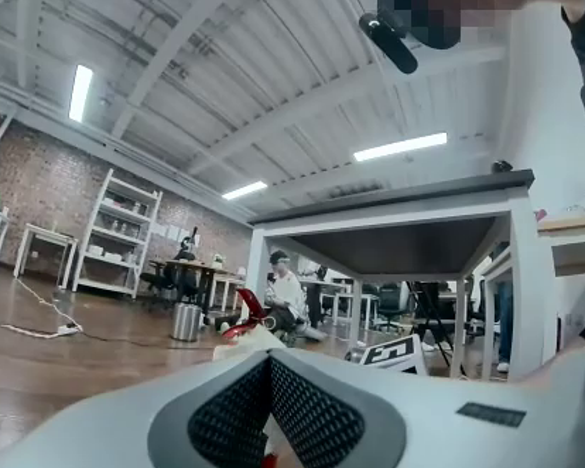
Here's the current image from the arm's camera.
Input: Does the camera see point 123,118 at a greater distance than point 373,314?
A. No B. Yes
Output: A.
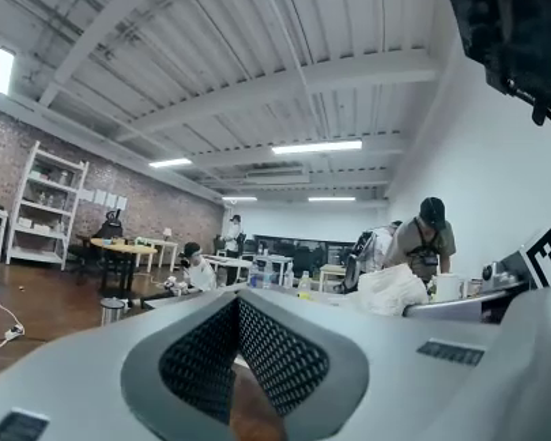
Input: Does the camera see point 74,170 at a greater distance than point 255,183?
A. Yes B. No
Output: B.
